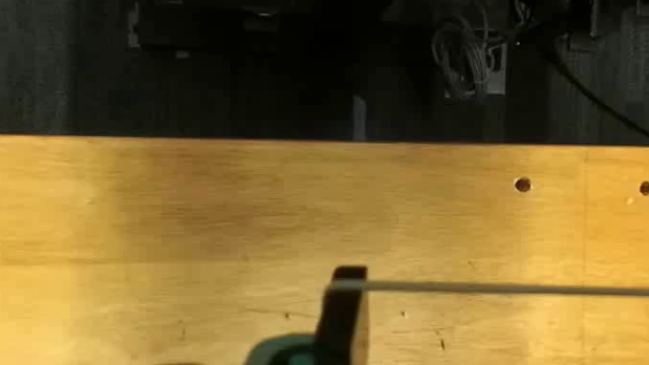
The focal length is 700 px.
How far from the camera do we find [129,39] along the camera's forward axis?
1.132m

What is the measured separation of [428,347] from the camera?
1.331 ft

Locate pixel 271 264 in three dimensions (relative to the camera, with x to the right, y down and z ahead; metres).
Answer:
(-0.028, 0.045, 0.397)

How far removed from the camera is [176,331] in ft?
1.296

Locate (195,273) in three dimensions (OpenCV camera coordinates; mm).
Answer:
(-69, 50, 394)

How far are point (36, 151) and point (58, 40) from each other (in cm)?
80.5

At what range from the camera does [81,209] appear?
39.0cm

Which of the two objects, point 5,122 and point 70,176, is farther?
point 5,122

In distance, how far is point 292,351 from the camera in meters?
0.118

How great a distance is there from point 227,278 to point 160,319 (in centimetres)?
4.1

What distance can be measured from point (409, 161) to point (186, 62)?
802 mm

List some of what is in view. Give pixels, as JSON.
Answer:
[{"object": "thin grey rubber band", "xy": [549, 289]}]

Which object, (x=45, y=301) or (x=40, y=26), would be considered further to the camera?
(x=40, y=26)

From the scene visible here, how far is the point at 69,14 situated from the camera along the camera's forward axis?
1127 mm

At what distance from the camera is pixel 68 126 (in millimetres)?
1131

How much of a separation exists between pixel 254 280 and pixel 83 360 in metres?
0.097

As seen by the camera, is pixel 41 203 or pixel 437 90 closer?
pixel 41 203

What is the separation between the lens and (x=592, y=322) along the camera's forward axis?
16.17 inches
